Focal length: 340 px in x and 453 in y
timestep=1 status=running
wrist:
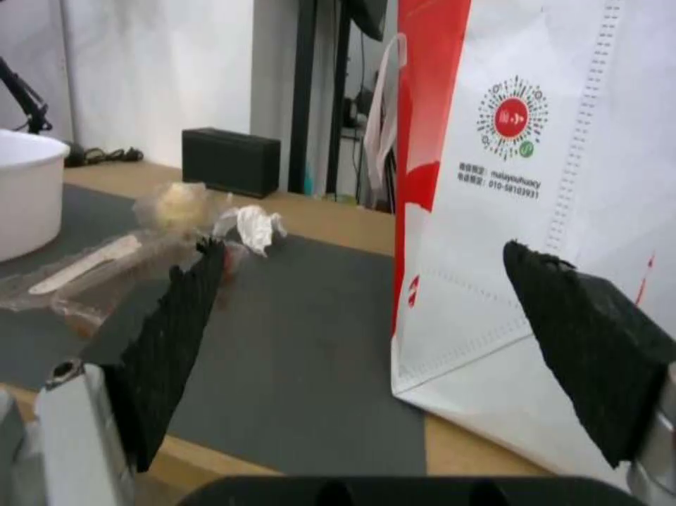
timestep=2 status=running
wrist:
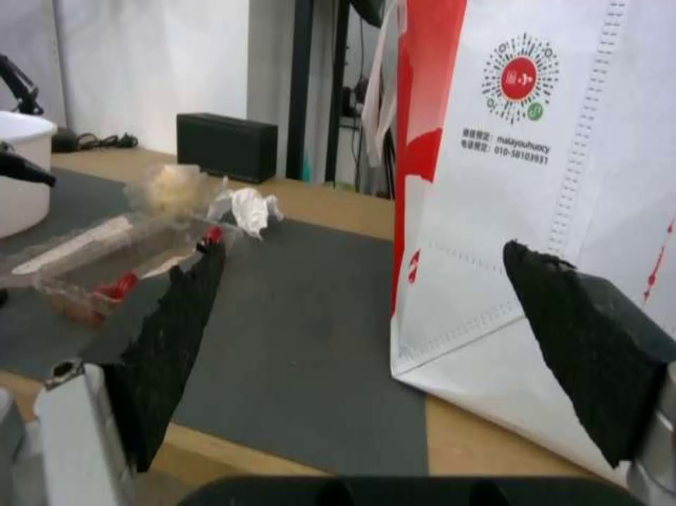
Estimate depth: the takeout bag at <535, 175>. 229 millimeters
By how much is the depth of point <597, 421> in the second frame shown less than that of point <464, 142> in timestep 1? 178 millimeters
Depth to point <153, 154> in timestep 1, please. 960 millimeters
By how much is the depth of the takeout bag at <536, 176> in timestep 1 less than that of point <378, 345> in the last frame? 96 millimeters
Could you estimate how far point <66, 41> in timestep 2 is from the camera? 926 millimeters
